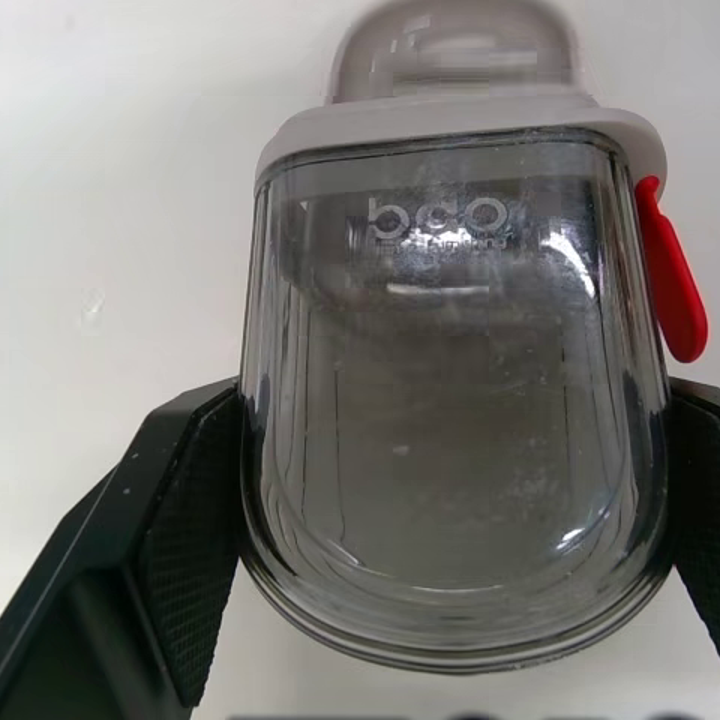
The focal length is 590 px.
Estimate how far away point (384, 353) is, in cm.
8.6
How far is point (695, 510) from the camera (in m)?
0.078
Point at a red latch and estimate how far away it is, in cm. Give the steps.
Position in the image: (672, 284)
Edges: (637, 183), (696, 358)
Apparent size = √((696 - 637)² + (358 - 183)²) = 185 px
Physical size ≈ 3.1 cm
Distance from the camera = focal length · physical size / apparent size = 590 · 3.1 / 185 = 9.9 cm
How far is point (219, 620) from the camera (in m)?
0.081
